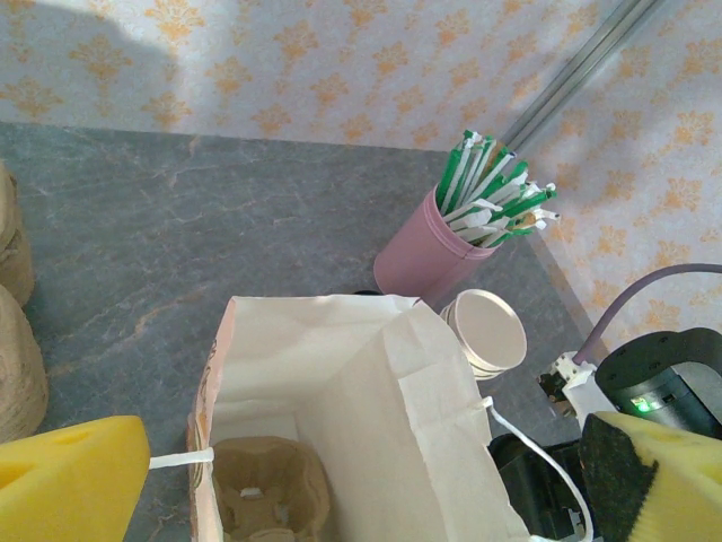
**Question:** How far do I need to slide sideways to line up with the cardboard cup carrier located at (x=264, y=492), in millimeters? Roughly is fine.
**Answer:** 90 millimeters to the left

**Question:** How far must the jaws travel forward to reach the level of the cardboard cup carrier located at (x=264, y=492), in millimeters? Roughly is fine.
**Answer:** 214 millimeters

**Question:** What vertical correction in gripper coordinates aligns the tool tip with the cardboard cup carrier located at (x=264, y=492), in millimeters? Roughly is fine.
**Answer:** 297 millimeters down

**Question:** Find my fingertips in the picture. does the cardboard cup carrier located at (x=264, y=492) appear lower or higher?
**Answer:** lower

